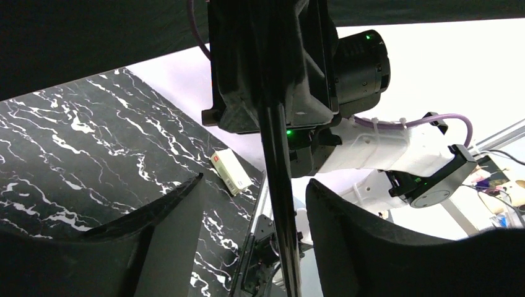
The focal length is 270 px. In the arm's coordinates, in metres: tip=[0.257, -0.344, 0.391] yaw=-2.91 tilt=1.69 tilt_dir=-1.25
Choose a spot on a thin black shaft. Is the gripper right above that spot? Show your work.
Thin black shaft: pixel (270, 109)
Going straight down, the gripper lands: below the image
Gap right in the image ≈ -0.033 m
Gap up in the image ≈ -0.021 m (measured in the arm's xy plane; from this camera angle, the point appears above the landing spot)
Image right, in the arm's axes = (cos(yaw), sin(yaw)) = (cos(-2.91), sin(-2.91)) = (-0.973, -0.230)
Image up, in the arm's axes = (-sin(yaw), cos(yaw)) = (0.230, -0.973)
Move = gap right × image right + gap up × image up = -0.033 × (-0.973, -0.230) + (-0.021) × (0.230, -0.973) = (0.027, 0.028) m
New position = tip + move = (0.257, -0.344) + (0.027, 0.028) = (0.284, -0.316) m
Distance to move = √(0.027² + 0.028²) = 0.039 m
Lined up (within 0.02 m)? 0.039 ≥ 0.02, so no
